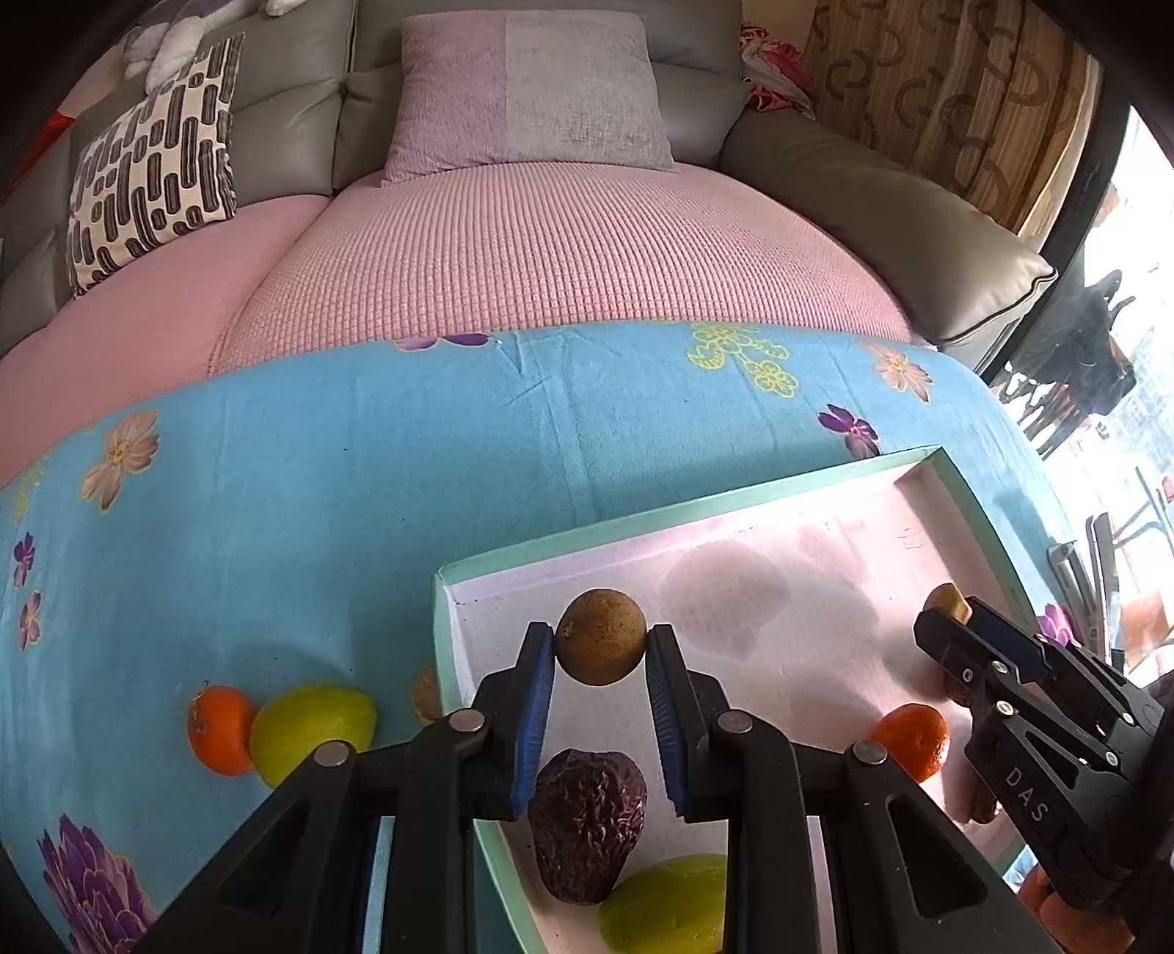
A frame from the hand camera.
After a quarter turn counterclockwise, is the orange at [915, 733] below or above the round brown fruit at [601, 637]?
above
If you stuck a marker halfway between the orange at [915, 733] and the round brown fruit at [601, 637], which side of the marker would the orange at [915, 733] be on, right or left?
right
